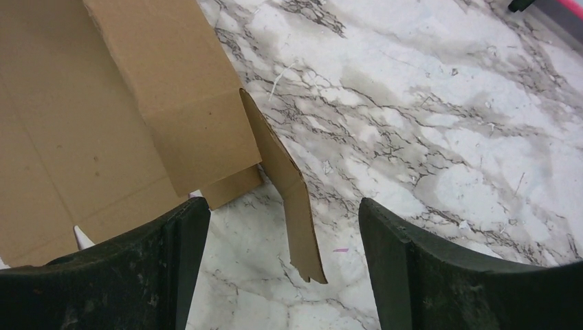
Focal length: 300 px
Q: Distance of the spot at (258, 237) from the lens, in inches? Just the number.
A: 9.0
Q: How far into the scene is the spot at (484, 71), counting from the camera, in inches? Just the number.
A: 10.5
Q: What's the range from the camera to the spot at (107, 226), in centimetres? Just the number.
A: 21.9
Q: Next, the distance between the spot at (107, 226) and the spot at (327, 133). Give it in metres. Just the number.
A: 0.182
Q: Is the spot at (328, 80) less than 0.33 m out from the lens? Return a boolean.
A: true
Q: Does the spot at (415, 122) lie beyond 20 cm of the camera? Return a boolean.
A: true
